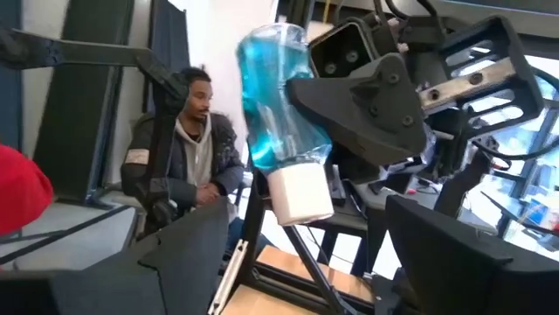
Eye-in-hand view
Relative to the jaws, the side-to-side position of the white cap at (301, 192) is 5 mm to the left.
